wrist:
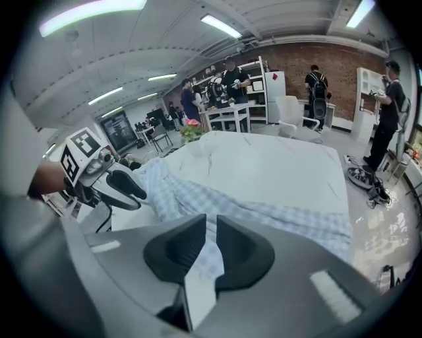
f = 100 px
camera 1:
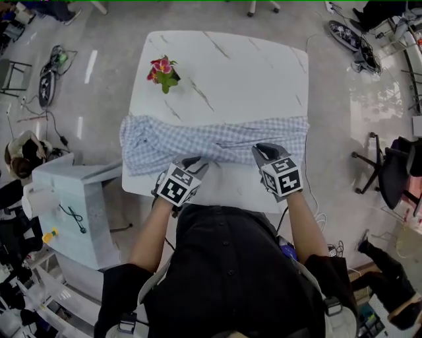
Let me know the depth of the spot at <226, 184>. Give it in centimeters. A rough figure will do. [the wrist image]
approximately 26 cm
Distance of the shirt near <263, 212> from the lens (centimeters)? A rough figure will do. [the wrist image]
approximately 17 cm
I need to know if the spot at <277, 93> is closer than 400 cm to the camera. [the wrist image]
yep
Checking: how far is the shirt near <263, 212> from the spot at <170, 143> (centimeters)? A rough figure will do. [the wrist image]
approximately 369 cm
